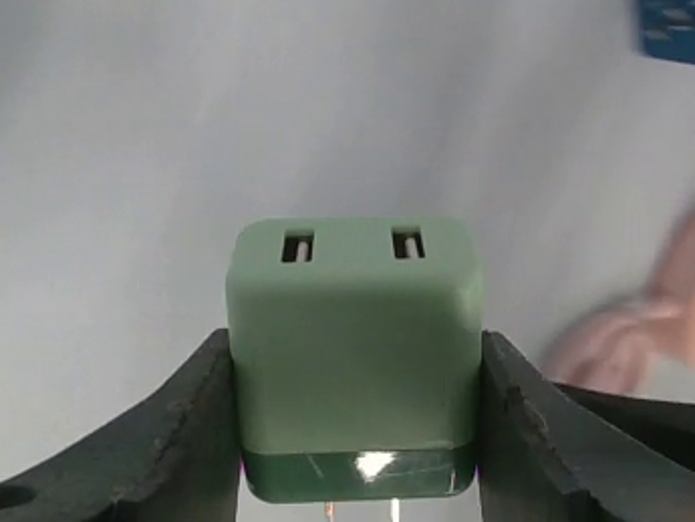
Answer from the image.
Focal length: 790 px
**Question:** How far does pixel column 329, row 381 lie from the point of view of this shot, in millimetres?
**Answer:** 124 mm

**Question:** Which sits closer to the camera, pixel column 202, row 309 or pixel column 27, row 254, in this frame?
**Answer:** pixel column 27, row 254

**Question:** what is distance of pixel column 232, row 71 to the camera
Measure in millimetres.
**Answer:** 241 mm

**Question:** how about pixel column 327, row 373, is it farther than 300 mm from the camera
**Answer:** no

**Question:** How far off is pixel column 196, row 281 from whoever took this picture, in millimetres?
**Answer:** 258 mm

